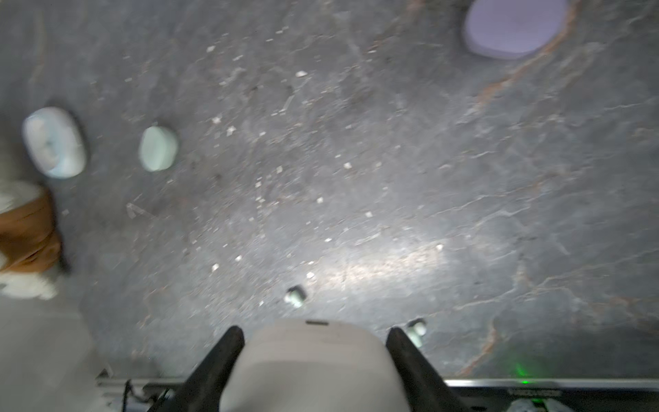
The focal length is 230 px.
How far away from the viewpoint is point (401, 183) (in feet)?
0.792

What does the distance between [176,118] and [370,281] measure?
33.0 centimetres

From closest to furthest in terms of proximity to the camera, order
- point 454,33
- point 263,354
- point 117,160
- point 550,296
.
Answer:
point 263,354 → point 454,33 → point 550,296 → point 117,160

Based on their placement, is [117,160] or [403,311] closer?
[403,311]

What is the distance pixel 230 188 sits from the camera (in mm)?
317

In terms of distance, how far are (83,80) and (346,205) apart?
0.454m

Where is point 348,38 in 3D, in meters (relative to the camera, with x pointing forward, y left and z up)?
(0.227, -0.032, 0.155)

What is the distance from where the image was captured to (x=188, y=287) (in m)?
0.395

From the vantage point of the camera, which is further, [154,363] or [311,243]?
[154,363]

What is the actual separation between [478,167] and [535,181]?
0.046 m

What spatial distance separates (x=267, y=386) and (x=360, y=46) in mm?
258

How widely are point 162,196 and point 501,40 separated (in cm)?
44.1

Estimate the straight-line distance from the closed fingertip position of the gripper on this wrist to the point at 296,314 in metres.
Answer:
0.255

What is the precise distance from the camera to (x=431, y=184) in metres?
0.232

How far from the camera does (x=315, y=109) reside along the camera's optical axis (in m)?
0.254

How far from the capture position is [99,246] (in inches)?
18.14

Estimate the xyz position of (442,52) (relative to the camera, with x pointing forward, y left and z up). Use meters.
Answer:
(0.204, -0.113, 0.128)

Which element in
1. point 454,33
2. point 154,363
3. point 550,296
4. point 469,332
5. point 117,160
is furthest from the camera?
point 154,363

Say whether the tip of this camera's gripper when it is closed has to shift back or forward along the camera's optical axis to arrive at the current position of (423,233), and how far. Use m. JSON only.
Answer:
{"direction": "forward", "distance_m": 0.152}

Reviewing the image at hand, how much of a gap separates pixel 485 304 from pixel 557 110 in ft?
0.587

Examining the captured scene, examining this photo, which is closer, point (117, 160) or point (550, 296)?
point (550, 296)

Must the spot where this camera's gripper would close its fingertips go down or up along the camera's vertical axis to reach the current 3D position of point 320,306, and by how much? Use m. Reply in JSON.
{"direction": "down", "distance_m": 0.076}

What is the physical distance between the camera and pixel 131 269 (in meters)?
0.441

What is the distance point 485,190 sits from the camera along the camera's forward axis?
0.217 meters

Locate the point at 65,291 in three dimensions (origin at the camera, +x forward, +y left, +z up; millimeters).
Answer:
(601, 653, -206)

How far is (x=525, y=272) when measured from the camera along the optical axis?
0.728ft

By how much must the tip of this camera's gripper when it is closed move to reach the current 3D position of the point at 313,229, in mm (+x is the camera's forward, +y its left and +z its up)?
(194, 1, 24)
